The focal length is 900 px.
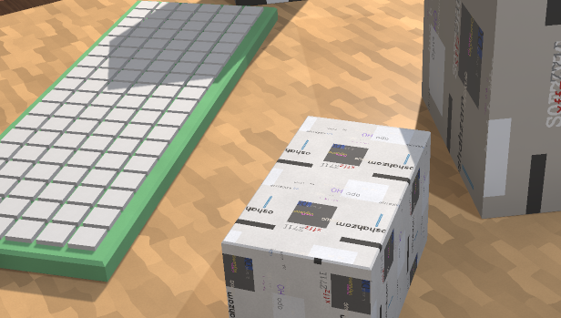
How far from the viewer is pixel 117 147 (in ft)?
1.891

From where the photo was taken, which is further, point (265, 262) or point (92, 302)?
point (92, 302)

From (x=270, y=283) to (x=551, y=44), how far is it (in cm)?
19.5

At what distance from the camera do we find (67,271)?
0.489 m

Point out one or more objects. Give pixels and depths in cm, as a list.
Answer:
- box [329, 242]: 39.0 cm
- keyboard [96, 144]: 58.1 cm

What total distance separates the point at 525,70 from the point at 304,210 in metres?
0.148

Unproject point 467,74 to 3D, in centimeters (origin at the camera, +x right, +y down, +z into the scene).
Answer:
(10.8, -4.9, 51.6)

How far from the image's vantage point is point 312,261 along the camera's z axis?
382 millimetres

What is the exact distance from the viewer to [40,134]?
596 millimetres

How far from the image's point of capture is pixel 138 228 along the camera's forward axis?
0.520 meters

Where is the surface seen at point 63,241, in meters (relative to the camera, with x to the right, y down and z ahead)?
(-0.118, 0.045, 0.493)

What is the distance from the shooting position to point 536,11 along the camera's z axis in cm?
45.2

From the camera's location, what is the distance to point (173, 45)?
2.319 ft

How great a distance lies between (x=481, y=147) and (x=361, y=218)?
12.9 cm

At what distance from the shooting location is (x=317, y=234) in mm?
396

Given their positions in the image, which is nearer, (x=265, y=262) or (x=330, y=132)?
(x=265, y=262)

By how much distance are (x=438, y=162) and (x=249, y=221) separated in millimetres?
202

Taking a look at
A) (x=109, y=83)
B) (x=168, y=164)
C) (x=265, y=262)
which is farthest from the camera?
(x=109, y=83)
